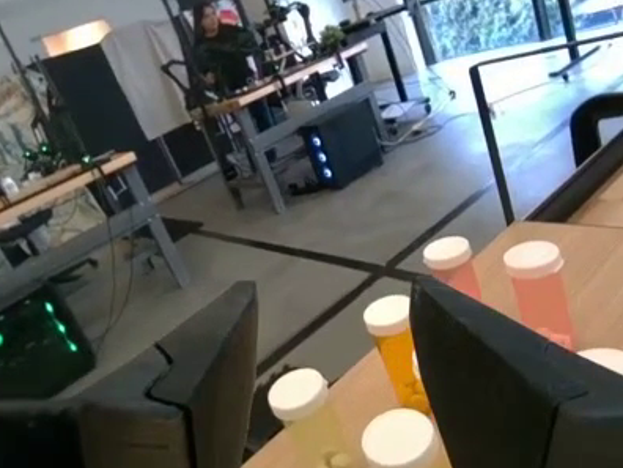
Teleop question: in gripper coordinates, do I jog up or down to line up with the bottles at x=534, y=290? Down.
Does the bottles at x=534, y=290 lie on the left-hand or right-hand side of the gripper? Right.
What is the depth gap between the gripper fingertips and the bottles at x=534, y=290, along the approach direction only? 0.13 m.
